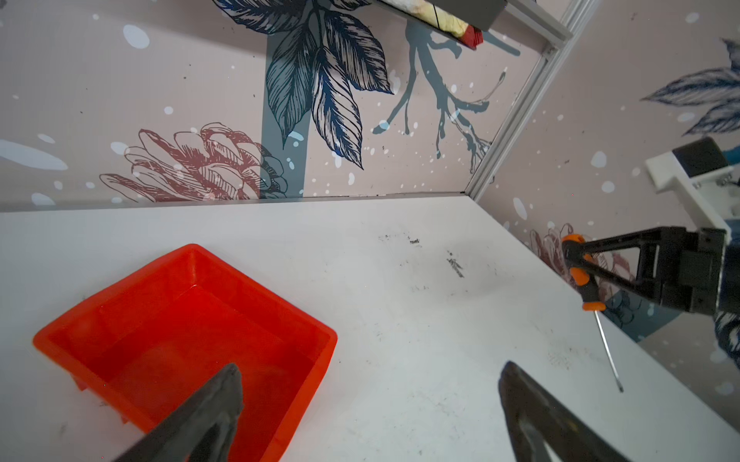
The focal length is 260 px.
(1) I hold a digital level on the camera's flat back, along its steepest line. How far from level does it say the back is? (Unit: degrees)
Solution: 54 deg
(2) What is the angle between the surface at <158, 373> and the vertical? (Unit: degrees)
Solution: 87 deg
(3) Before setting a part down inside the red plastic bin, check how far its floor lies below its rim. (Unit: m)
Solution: 0.06m
